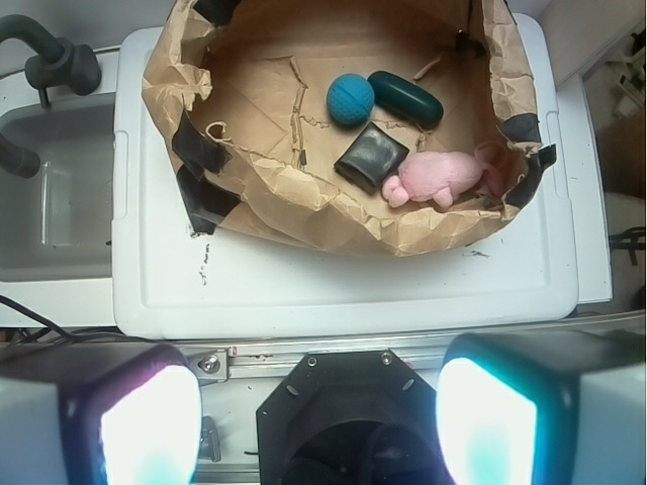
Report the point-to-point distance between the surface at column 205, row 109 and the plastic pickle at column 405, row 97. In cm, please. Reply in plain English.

The real-world distance between the surface at column 205, row 109 and the plastic pickle at column 405, row 97 is approximately 18 cm.

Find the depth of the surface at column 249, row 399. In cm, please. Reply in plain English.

The depth of the surface at column 249, row 399 is 30 cm.

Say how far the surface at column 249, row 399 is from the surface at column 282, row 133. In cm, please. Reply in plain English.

As the crow flies, the surface at column 249, row 399 to the surface at column 282, row 133 is 24 cm.

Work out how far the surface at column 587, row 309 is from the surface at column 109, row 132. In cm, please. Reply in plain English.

The Euclidean distance from the surface at column 587, row 309 to the surface at column 109, row 132 measures 51 cm.

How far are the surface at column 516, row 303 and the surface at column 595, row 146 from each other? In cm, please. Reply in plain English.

Measured in 3D, the distance from the surface at column 516, row 303 to the surface at column 595, row 146 is 17 cm.

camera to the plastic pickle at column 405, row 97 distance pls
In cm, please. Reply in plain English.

The distance between the lens and the plastic pickle at column 405, row 97 is 28 cm.

